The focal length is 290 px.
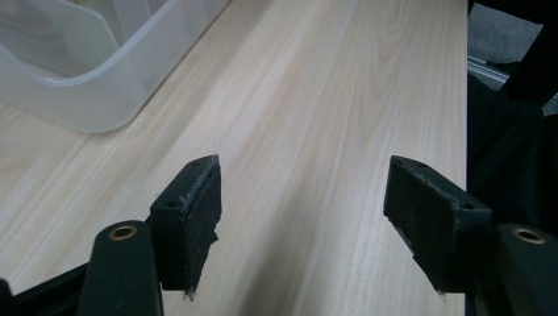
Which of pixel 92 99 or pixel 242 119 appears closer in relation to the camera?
pixel 92 99

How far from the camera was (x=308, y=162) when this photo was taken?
0.568 ft

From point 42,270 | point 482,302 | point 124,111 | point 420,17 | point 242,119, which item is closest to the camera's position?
point 482,302

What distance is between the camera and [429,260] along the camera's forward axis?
7.5 cm

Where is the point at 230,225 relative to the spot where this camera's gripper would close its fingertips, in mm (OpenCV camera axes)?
(-35, 28, 36)

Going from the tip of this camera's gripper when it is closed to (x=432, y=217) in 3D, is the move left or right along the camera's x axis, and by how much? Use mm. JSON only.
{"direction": "right", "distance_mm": 30}

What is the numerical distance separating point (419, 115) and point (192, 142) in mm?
156

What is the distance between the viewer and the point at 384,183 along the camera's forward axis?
17.3 cm

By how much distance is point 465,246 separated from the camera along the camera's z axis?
66 mm

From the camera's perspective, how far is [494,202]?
0.809 ft

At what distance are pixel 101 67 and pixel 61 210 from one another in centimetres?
7.6

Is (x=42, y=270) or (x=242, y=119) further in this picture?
(x=242, y=119)

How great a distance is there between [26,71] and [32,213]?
73 millimetres

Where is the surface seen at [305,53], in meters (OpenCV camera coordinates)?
(0.021, -0.081, 0.219)

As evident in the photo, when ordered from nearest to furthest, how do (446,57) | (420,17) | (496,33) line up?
(446,57) → (420,17) → (496,33)

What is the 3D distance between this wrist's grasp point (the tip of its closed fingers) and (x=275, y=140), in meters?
0.068

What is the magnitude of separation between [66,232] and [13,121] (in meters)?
0.078

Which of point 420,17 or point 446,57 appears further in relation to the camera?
point 420,17

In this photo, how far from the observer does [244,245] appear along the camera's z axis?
0.145 m

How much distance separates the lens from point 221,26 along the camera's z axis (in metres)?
0.222

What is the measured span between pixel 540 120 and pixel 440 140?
0.646ft

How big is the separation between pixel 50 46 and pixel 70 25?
0.033 meters

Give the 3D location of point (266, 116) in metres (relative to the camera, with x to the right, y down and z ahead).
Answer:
(-0.008, -0.027, 0.186)

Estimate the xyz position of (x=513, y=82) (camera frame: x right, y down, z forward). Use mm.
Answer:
(331, -107, 400)

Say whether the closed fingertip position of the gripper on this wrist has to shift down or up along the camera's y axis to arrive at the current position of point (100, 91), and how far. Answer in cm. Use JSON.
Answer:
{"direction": "up", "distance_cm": 3.8}

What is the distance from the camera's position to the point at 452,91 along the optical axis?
0.218 m

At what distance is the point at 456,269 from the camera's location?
6.8cm
